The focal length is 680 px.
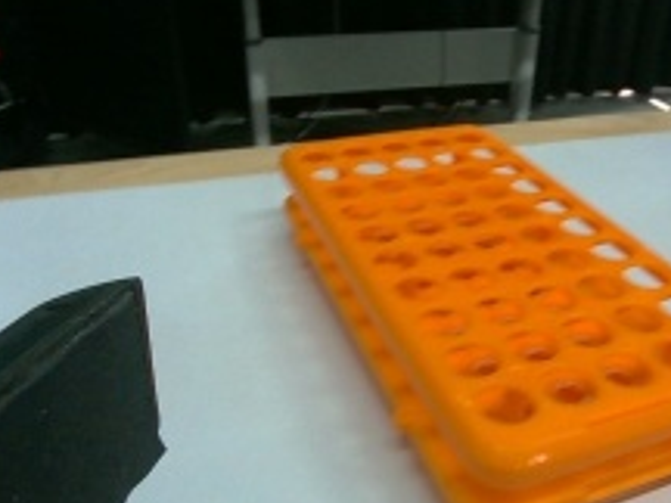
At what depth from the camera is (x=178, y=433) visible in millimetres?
262

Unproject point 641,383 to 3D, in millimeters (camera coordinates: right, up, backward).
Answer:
(101, -43, -210)

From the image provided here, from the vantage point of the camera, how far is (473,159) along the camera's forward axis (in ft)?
1.195

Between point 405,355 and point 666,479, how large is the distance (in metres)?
0.107

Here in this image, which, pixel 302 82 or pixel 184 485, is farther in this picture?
pixel 302 82

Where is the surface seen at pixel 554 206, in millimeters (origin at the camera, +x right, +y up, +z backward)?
(108, 22, -322)

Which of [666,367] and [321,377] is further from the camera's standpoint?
[321,377]

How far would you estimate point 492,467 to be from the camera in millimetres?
184

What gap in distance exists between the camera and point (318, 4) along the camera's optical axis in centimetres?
202.8

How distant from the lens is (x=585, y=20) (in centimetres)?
232.4

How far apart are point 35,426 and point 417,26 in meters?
2.244

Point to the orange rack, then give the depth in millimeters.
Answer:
[523,327], 234 millimeters

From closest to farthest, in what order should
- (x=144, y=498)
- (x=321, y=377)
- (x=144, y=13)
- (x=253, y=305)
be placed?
(x=144, y=498), (x=321, y=377), (x=253, y=305), (x=144, y=13)

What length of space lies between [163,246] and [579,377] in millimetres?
249

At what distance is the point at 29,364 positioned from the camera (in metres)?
0.072

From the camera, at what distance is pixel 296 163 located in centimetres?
35.9

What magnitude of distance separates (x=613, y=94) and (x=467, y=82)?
3.027 feet

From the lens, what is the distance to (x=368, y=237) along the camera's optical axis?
29.8 cm
